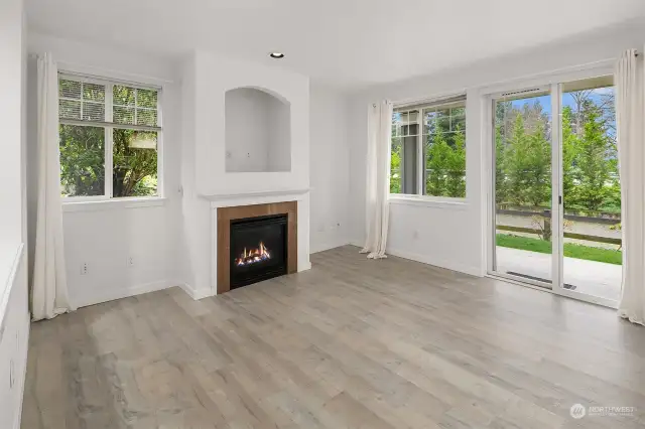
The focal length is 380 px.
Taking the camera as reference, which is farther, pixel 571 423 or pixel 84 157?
pixel 84 157

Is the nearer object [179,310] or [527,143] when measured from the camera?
[179,310]

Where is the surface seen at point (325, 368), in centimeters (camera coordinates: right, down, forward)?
(2, 109, 267)

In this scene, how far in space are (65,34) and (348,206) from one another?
4602 mm

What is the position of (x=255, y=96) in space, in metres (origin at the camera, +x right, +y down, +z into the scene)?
(-0.93, -1.64, 5.19)

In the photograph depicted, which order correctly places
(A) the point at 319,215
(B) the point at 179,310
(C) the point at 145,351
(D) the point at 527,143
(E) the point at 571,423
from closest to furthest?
(E) the point at 571,423 → (C) the point at 145,351 → (B) the point at 179,310 → (D) the point at 527,143 → (A) the point at 319,215

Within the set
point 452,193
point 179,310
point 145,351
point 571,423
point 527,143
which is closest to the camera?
point 571,423

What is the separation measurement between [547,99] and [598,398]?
3.25 metres

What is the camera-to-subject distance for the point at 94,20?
3209mm

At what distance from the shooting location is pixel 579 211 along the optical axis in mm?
4062

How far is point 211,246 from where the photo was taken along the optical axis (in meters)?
4.22

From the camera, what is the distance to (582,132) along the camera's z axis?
4000 mm

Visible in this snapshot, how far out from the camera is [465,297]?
13.5 feet

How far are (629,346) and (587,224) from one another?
1.50 m

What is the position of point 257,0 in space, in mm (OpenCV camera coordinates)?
(-489, -1612, 2824)

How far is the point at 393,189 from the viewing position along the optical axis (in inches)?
241

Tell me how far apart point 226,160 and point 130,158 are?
3.82ft

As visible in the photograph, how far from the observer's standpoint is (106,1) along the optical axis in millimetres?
2850

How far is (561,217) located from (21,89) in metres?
5.04

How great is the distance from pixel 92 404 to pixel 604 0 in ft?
14.9

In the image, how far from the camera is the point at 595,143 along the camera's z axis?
392cm

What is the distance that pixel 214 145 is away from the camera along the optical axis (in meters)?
4.19

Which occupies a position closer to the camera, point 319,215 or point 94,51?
point 94,51
